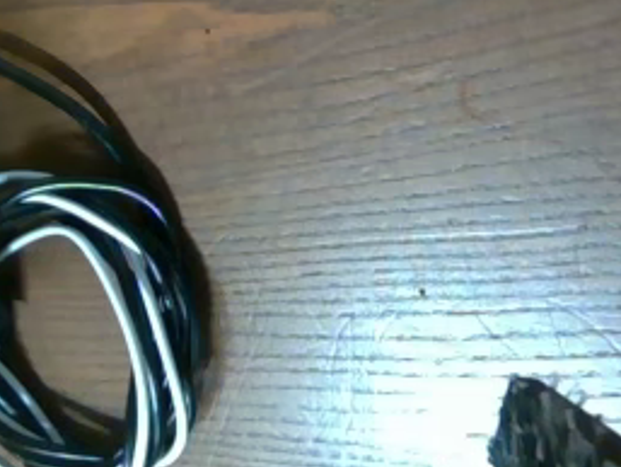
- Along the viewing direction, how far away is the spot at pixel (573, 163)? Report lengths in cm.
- 18.2 centimeters
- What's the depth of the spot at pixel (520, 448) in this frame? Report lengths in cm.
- 9.1 centimeters
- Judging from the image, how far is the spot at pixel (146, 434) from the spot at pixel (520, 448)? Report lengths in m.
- 0.159 meters
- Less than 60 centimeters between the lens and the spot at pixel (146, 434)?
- yes
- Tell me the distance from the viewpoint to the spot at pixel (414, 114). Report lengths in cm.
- 19.2 centimeters
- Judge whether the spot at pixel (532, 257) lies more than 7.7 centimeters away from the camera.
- yes
